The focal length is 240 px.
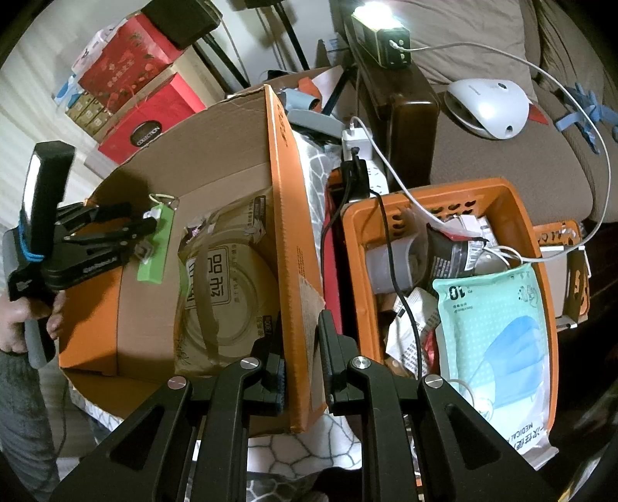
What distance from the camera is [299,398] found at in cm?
8.5

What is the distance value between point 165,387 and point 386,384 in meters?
0.076

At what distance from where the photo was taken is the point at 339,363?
8.4cm

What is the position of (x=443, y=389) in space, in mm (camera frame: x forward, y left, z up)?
(62, -46, -43)

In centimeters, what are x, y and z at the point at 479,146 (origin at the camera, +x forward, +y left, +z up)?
(34.0, -34.1, 22.9)

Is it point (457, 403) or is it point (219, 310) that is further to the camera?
point (219, 310)

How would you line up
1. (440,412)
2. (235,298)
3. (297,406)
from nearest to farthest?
1. (440,412)
2. (297,406)
3. (235,298)

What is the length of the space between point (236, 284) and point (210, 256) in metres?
0.030

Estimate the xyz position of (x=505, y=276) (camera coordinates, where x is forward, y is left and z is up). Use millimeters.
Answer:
(185, -206, -16)

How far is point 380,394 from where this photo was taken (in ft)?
0.207

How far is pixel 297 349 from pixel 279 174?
92 mm

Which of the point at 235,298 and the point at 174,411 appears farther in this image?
the point at 235,298

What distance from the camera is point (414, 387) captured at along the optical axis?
0.071 m

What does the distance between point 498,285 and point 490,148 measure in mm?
337

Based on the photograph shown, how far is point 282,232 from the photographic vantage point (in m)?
0.113

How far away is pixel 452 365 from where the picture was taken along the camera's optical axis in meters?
0.173

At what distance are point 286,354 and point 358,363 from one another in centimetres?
3.0

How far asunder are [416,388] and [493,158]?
475mm

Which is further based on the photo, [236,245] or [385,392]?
[236,245]

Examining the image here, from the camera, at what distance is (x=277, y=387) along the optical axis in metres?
0.074

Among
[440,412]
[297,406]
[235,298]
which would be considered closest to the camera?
[440,412]

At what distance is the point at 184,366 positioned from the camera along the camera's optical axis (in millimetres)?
134

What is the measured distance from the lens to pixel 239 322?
0.427 feet
